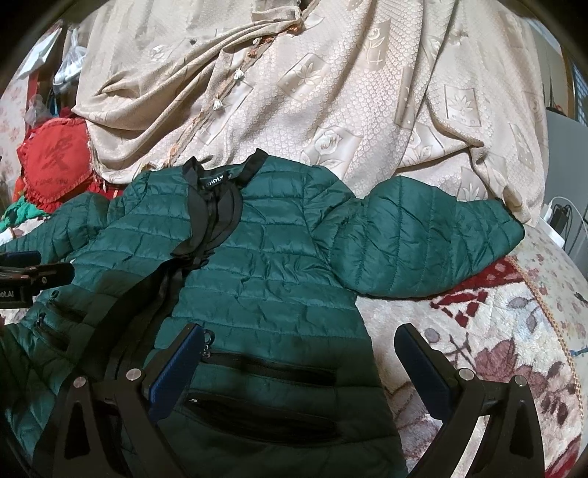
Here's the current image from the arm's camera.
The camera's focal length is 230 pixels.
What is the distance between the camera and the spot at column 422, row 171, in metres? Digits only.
0.372
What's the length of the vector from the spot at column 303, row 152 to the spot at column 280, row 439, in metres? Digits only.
0.432
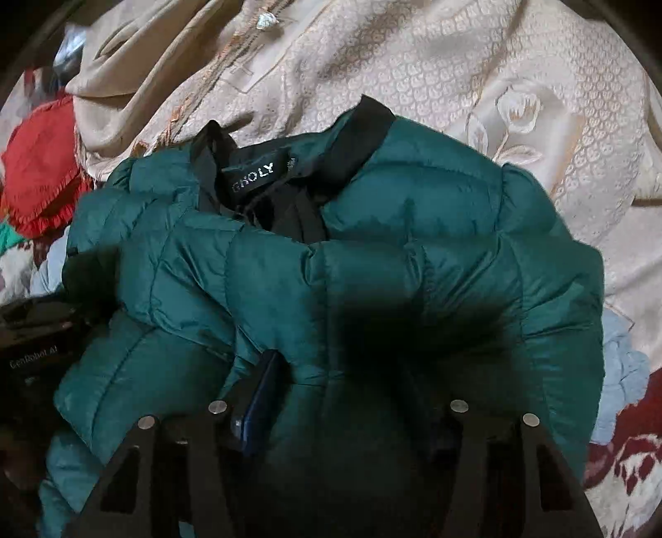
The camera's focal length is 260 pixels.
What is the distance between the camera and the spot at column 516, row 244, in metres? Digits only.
0.106
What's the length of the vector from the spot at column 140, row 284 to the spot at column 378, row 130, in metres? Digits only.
0.179
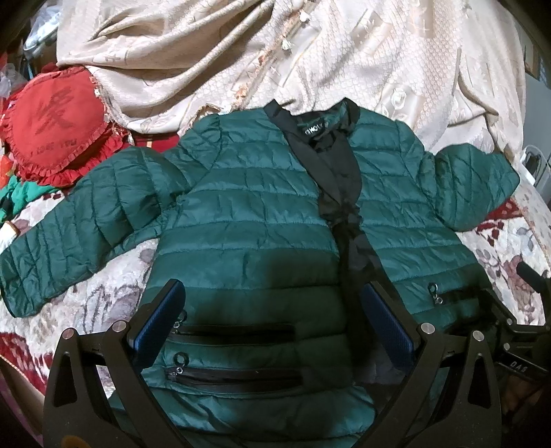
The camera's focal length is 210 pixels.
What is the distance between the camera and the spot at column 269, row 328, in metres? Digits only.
0.161
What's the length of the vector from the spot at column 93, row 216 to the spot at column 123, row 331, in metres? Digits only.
0.242
